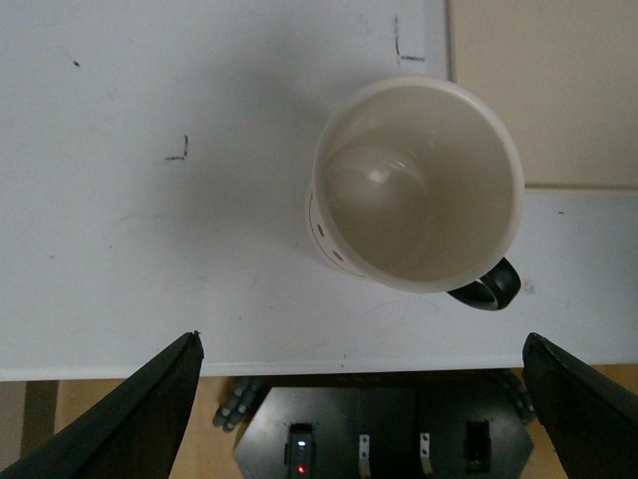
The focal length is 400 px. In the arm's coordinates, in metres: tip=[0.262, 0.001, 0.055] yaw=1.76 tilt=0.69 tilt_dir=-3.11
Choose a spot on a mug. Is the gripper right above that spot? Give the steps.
Mug: at (417, 189)
Where the gripper would land: (298, 316)
Gap right in the picture ≈ 0.074 m
Gap up in the picture ≈ 0.082 m
Picture right, in the arm's axes = (cos(yaw), sin(yaw)) = (cos(1.76), sin(1.76)) = (-0.188, 0.982)
Picture up, in the arm's axes = (-sin(yaw), cos(yaw)) = (-0.982, -0.188)
Move = gap right · picture right + gap up · picture up = 0.074 · (-0.188, 0.982) + 0.082 · (-0.982, -0.188) = (-0.094, 0.057) m
New position = tip + move = (0.262, 0.001) + (-0.094, 0.057) = (0.168, 0.058) m
Length of the move = √((-0.094)² + 0.057²) = 0.110 m
Lined up (within 0.02 m)? 0.110 ≥ 0.02, so no
